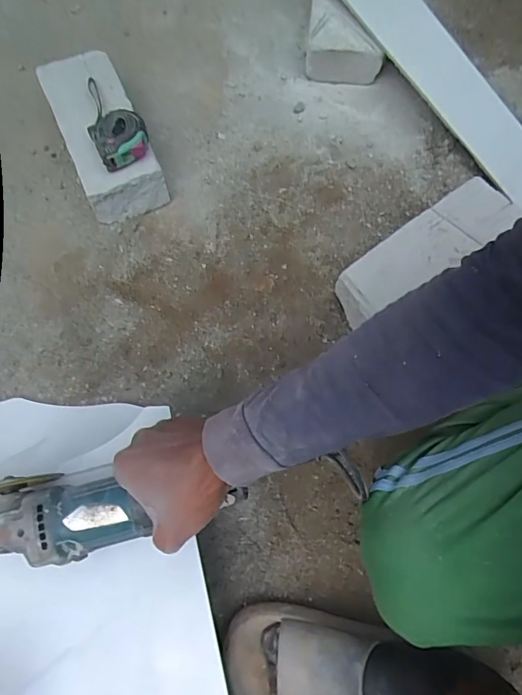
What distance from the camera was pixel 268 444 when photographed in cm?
34.2

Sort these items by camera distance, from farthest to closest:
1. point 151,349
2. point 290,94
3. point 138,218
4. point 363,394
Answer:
point 290,94 → point 138,218 → point 151,349 → point 363,394

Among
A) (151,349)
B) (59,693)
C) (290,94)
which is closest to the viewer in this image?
(59,693)

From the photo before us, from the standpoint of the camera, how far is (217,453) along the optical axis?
13.54 inches

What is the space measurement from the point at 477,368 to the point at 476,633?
198 mm

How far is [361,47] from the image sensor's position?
0.743 m

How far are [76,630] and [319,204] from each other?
63.3 cm

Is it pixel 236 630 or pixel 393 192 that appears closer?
pixel 236 630

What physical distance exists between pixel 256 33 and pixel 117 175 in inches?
17.71

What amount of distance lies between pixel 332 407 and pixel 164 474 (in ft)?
0.495

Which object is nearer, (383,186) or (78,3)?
(383,186)

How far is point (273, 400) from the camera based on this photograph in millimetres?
345

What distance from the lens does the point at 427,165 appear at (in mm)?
746

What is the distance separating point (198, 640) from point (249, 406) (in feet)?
0.885

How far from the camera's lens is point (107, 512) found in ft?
1.333

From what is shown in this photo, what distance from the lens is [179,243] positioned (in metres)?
0.693

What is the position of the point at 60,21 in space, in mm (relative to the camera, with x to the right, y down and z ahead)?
(-365, -595, 828)

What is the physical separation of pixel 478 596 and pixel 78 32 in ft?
3.422

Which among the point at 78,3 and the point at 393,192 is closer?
the point at 393,192

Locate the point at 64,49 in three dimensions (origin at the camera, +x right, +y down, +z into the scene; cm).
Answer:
(-36.1, -54.8, 83.6)

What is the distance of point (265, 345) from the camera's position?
62.9 cm

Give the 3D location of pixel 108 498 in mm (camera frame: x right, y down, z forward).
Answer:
(-137, 136, 409)

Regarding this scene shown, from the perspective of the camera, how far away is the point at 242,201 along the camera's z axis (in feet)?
2.355
